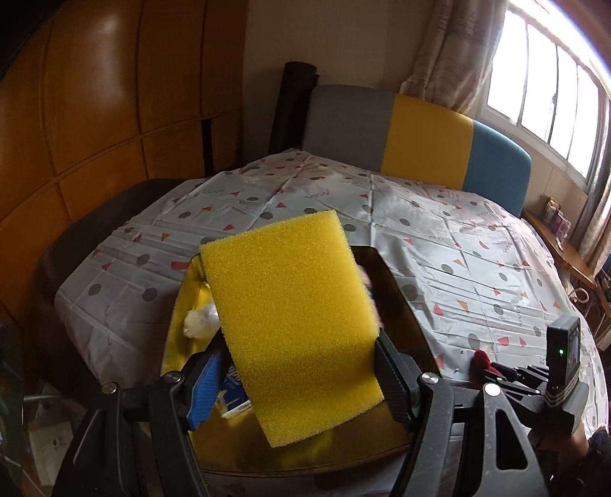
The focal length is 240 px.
Between the red sock @ (482, 359) and the big yellow sponge @ (290, 310), the distance is 0.316 m.
Between the open gold-lined box @ (180, 306) and pixel (474, 302), the distance is 0.485 m.
The depth at the big yellow sponge @ (290, 310) is 0.096 m.
The open gold-lined box @ (180, 306) has a depth from the camera of 0.253 m.
A string stretched from pixel (239, 250) to pixel (170, 244) would measure 0.390 m.
In camera coordinates, the red sock @ (482, 359) has a depth of 0.237 m.
Depth-wise, pixel (237, 91) exceeds pixel (149, 294) by 0.762 m.
